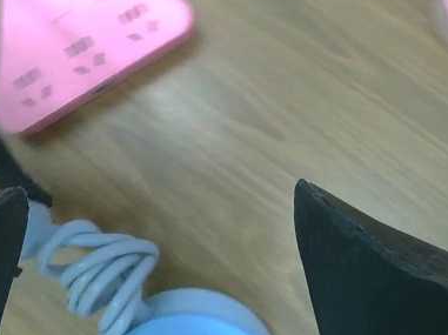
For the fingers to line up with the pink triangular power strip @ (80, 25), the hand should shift 5.7 centimeters to the left.
